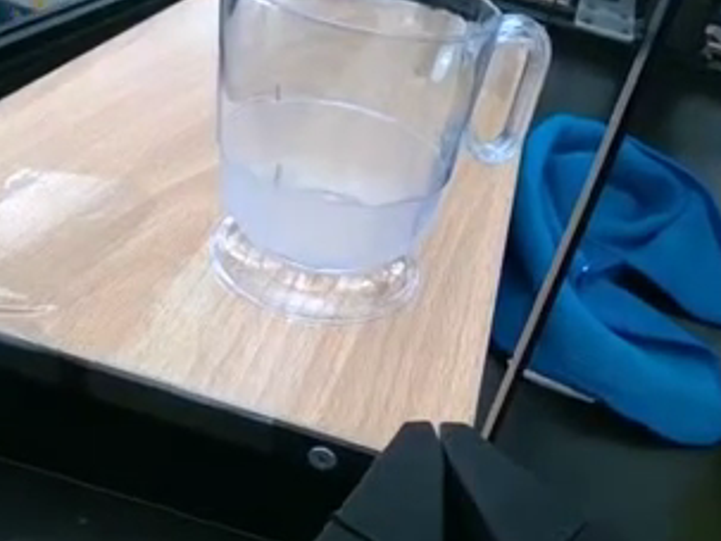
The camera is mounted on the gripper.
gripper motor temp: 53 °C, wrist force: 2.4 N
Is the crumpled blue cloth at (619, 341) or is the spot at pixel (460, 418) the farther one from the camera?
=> The more distant is the crumpled blue cloth at (619, 341).
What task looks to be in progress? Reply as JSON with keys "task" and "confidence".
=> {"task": "approaching or handling a clear pitcher of cloudy liquid", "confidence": "low"}
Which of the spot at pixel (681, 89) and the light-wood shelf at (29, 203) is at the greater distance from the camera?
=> I'd go with the spot at pixel (681, 89).
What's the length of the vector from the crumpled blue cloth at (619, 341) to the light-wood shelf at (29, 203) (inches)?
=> Somewhere around 8.2 in.
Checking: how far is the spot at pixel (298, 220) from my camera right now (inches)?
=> Close to 8.0 in.
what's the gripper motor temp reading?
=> 53 °C
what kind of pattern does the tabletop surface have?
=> It has a light wood-grain pattern with fine streaks.
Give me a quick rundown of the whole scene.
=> A clear handled pitcher, partly filled with cloudy pale liquid, stands on a light wood-look surface with a dark front edge. Off to the right, past a thin metal bar, a bright blue cloth lies bunched up on something dark. Dark gripper tips poke in at the bottom.
